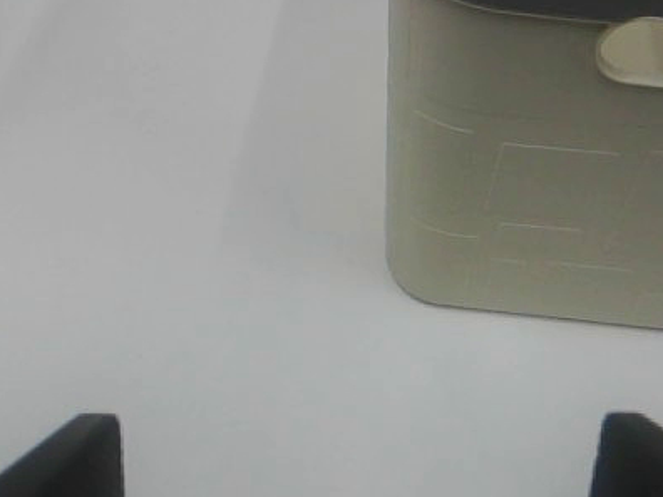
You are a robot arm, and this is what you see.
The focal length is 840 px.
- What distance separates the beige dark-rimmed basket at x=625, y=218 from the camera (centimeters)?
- 34.8 centimeters
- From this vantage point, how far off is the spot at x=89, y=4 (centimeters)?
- 56.7 centimeters
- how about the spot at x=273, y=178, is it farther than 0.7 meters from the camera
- no
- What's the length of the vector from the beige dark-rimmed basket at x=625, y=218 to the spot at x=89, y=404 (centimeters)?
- 25.0 centimeters
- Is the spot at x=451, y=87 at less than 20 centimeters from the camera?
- no
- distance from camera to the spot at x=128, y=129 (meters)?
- 0.494 meters
